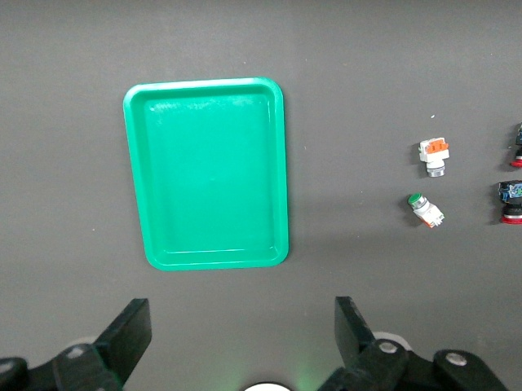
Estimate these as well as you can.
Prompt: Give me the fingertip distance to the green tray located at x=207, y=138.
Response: 434 mm

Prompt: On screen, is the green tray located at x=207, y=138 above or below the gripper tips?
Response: above

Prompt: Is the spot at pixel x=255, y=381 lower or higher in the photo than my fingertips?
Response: lower

